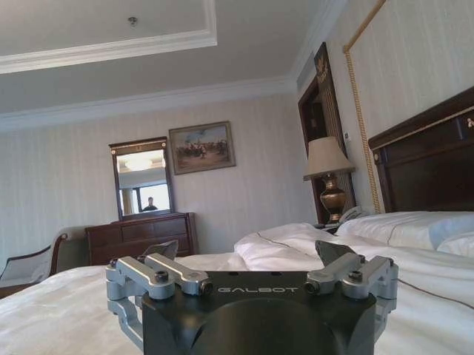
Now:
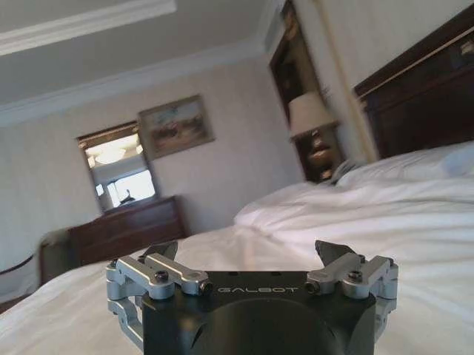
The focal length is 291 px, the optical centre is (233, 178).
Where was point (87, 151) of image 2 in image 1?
[117, 157]
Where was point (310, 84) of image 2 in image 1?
[332, 128]
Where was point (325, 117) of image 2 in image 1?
[341, 162]
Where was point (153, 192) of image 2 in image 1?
[169, 206]
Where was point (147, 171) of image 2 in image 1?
[167, 185]
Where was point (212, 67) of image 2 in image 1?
[245, 97]
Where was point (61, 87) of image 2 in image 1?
[105, 98]
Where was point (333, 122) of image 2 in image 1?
[348, 168]
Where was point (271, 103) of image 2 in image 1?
[295, 138]
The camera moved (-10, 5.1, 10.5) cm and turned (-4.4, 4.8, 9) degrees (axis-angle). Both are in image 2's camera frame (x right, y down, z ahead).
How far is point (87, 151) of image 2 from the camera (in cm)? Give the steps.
In image 1: (117, 157)
Lens distortion: small
Without the rotation = (117, 157) rotated by (4.4, -4.8, -9) degrees = (83, 154)
Shift in x = 83 - 87 = -4 px, too small to triangulate
Estimated depth ≈ 340.6 cm
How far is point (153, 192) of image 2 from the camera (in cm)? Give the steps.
In image 1: (169, 206)
Lens distortion: small
Without the rotation = (169, 206) rotated by (4.4, -4.8, -9) degrees = (147, 196)
Shift in x = 147 - 153 = -6 px, too small to triangulate
Estimated depth ≈ 345.4 cm
